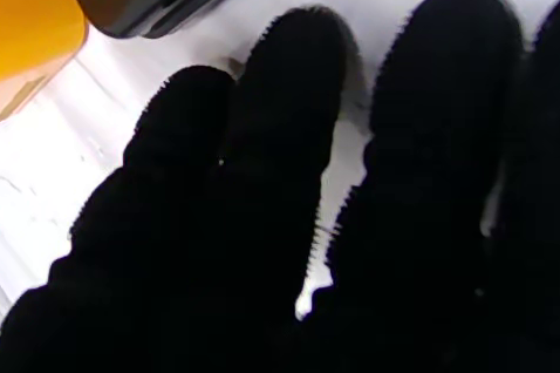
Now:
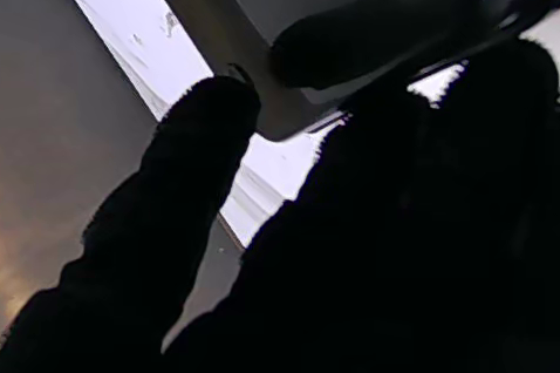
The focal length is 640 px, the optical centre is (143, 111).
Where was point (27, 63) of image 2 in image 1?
out of view
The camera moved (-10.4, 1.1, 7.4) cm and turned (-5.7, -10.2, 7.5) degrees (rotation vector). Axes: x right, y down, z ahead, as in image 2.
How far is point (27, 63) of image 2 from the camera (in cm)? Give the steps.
Match in image 1: out of view, so can't triangulate
Depth by eye ≈ 46.9 cm
